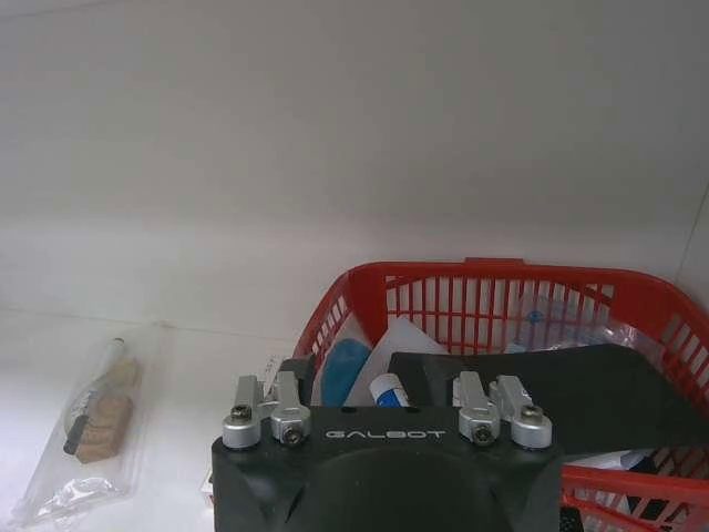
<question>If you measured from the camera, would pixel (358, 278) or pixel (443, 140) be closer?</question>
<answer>Pixel (443, 140).</answer>
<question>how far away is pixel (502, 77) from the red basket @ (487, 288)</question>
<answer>It comes to 17 centimeters.</answer>
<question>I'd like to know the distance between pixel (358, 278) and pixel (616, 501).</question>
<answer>The distance is about 23 centimeters.</answer>
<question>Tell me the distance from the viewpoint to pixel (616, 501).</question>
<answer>Maybe 20 centimeters.</answer>
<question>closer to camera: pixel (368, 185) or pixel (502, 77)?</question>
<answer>Pixel (502, 77) is nearer the lens.</answer>
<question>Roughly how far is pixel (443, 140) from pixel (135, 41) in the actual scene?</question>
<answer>25 centimeters</answer>
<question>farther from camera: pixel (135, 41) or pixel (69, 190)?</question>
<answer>That's pixel (69, 190).</answer>
